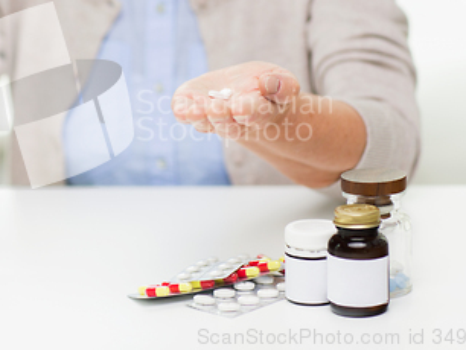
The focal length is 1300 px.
Please, the length of the clear glass jar? Roughly 0.089 m
Find the distance between the amber glass medicine bottle at (358, 262) and the camera. Roughly 0.863 m
Figure out the length of the white pill bottle at (306, 260). Roughly 0.059 m
What's the grasp width for the amber glass medicine bottle at (358, 262)? Roughly 0.040 m
Among the blister pack of pill at (209, 276) and the amber glass medicine bottle at (358, 262), which one is larger lengthwise? The blister pack of pill
Find the distance between the white pill bottle at (306, 260) and the camera. Roughly 0.895 m
